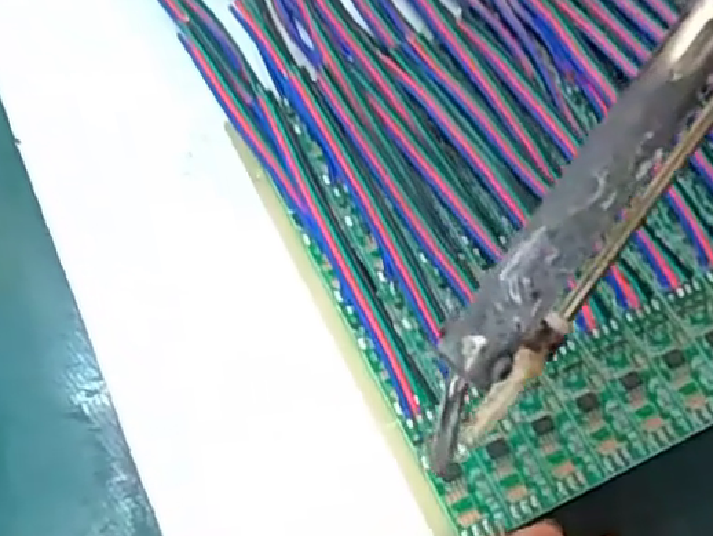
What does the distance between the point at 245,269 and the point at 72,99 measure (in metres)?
0.08

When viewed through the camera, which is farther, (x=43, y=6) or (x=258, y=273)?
(x=43, y=6)

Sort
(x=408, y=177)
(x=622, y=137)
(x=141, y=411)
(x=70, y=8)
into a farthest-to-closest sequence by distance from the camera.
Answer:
(x=70, y=8) > (x=408, y=177) > (x=141, y=411) > (x=622, y=137)

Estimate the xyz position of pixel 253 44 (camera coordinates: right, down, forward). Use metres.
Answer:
(-0.029, -0.063, 0.254)

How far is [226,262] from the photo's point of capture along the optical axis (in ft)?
0.76

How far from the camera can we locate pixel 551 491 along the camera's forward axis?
0.20 m

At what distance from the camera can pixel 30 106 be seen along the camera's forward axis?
0.26 m

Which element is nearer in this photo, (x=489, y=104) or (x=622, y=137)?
(x=622, y=137)

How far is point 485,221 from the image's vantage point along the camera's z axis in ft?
0.76

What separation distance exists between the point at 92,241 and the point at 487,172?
0.348ft

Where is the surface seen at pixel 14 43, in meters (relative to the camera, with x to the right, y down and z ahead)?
(-0.102, -0.067, 0.266)

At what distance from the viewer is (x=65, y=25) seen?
0.879ft

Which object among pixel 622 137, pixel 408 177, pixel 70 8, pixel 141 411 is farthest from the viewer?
pixel 70 8

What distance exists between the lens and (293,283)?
22.6 cm

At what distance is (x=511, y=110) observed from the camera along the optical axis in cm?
24.3

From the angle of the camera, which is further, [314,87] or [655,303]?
[314,87]

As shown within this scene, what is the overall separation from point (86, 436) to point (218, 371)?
0.06 meters

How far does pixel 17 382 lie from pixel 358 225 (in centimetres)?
11.0

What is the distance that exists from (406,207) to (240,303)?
0.165 feet

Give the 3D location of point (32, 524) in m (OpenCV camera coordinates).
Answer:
(-0.085, 0.067, 0.238)

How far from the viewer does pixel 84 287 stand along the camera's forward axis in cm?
23.0

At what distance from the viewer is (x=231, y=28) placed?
0.839ft
